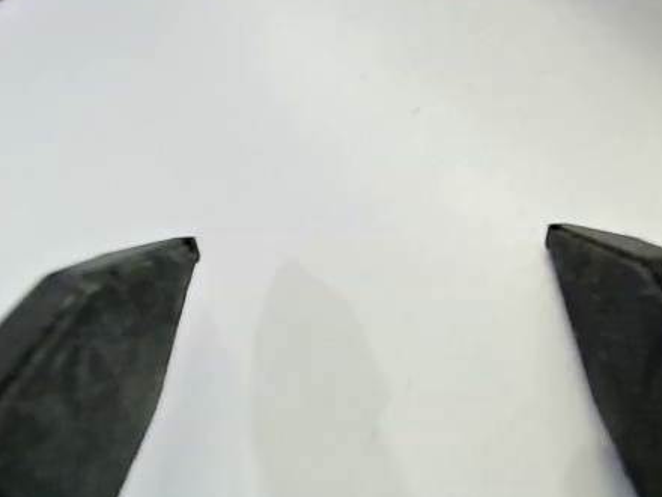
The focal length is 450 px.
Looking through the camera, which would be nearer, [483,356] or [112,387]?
[112,387]

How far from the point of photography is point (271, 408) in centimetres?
11.3

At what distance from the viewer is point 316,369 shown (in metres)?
0.114

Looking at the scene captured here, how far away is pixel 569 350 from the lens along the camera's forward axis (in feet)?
0.313

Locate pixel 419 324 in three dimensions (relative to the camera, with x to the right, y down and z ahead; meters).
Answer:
(0.022, 0.018, 0.110)

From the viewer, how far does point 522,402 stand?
0.093m

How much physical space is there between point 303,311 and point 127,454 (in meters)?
0.059

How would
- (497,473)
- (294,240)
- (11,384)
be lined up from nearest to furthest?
(11,384) < (497,473) < (294,240)

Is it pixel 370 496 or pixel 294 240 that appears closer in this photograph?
pixel 370 496

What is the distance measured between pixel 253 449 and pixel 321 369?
2.3 centimetres

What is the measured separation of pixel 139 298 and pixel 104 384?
0.016 meters

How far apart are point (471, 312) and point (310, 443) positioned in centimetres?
4.7

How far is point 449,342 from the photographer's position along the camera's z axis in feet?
0.346

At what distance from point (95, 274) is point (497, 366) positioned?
0.080m

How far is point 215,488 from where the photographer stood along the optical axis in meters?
0.107

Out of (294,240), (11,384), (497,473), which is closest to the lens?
(11,384)

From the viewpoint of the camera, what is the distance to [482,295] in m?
0.108

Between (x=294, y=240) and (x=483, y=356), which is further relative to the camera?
(x=294, y=240)

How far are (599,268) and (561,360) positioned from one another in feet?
0.090

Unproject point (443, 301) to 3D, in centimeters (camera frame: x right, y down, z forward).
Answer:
(2.8, 1.3, 11.1)

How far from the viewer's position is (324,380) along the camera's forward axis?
0.367ft

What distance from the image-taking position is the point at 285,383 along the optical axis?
115 mm

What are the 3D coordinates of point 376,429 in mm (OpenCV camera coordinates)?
(10, 40, 101)
